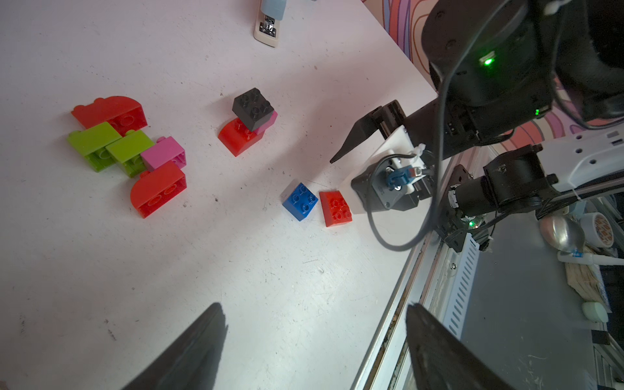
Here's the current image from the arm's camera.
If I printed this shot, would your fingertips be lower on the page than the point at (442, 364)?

nope

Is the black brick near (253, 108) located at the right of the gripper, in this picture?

nope

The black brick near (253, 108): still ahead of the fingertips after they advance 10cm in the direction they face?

yep

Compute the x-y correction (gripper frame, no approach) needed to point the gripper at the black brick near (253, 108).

left by 6.4cm, up by 5.7cm

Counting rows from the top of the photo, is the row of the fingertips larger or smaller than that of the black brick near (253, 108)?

larger

